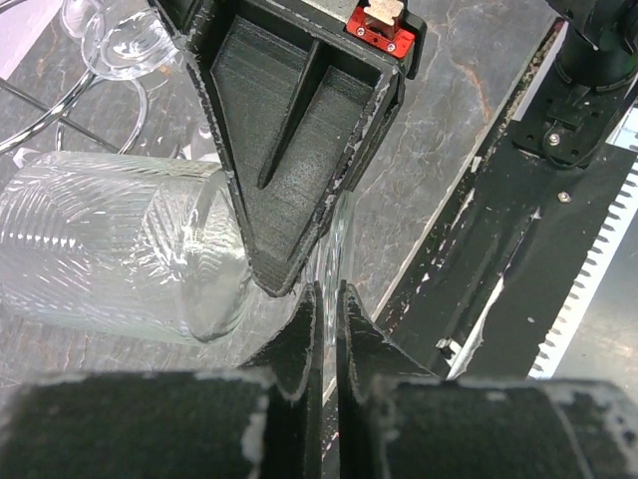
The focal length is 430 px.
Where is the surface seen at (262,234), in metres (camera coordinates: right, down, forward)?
(-0.018, -0.002, 0.143)

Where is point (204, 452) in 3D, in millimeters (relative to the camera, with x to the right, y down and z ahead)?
(-8, 15, 31)

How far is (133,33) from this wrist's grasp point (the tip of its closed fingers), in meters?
0.205

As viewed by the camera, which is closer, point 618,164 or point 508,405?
point 508,405

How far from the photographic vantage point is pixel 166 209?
0.478 feet

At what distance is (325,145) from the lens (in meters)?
0.135

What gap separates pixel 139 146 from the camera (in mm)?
560

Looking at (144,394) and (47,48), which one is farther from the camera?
(47,48)

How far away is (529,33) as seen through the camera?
0.423 metres

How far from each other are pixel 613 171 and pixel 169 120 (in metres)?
0.491

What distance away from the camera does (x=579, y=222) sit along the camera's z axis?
354 mm

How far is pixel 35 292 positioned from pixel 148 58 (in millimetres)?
148

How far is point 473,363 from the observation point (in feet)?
1.150

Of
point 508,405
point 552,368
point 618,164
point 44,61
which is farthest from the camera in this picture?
point 44,61

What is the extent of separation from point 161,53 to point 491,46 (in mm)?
339

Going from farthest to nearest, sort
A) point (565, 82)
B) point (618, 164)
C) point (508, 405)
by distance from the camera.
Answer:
point (565, 82)
point (618, 164)
point (508, 405)

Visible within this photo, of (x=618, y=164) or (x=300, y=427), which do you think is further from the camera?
(x=618, y=164)

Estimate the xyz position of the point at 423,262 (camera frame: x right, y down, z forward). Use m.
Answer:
(0.096, 0.022, 0.394)

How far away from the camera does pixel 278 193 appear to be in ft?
0.461

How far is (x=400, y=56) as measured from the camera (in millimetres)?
121

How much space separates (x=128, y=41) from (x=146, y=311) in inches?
7.10

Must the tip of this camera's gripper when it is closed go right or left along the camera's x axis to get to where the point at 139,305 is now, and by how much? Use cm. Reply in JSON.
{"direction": "left", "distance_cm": 6.4}

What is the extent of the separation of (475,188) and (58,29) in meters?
0.689

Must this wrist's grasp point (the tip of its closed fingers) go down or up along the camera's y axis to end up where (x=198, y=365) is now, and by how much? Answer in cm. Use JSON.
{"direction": "down", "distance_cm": 10.9}

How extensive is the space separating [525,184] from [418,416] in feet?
1.304

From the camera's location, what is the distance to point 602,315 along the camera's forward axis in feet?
1.081

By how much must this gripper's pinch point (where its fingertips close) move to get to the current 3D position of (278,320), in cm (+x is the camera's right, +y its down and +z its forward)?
(-4.4, 6.1, 27.6)
